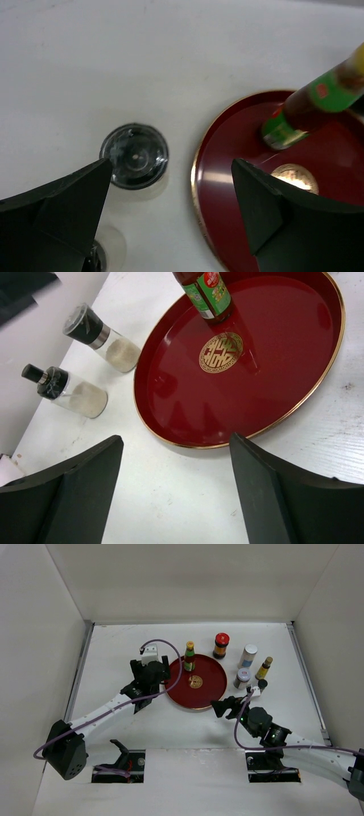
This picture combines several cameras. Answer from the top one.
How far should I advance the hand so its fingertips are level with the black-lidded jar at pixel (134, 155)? About 3.6 cm along the axis.
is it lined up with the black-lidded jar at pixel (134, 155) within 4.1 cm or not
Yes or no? no
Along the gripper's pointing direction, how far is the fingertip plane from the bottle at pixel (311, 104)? That'd be 8.6 cm.
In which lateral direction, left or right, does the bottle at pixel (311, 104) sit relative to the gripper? My answer: right.
